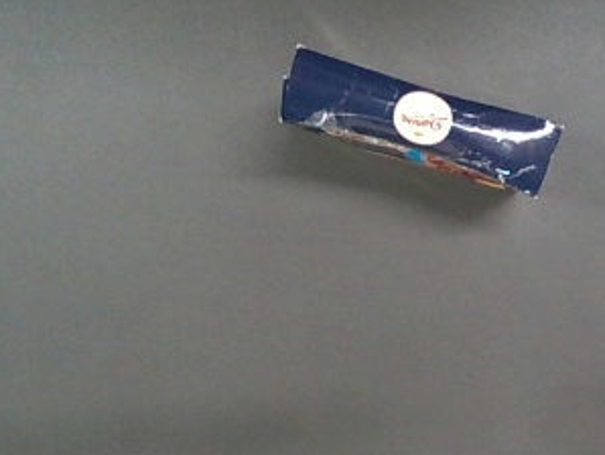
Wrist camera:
lens-to-point at x=597, y=277 distance (cm) = 54.0
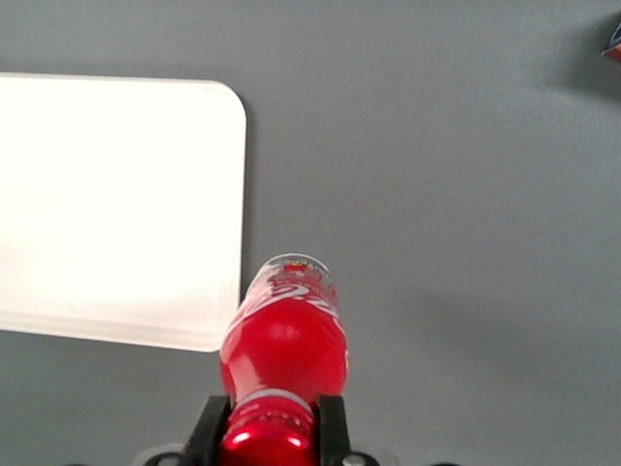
lens-to-point at x=33, y=272 distance (cm) = 50.6
